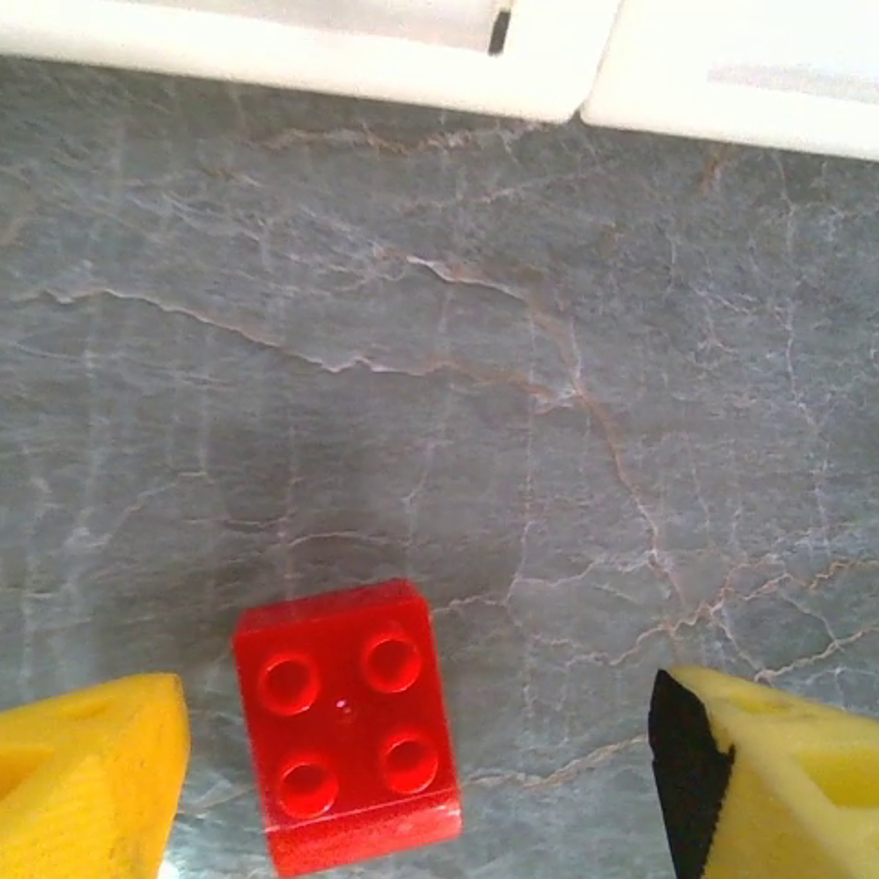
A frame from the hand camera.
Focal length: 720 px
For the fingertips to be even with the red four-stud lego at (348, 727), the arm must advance 1.2 centimeters.
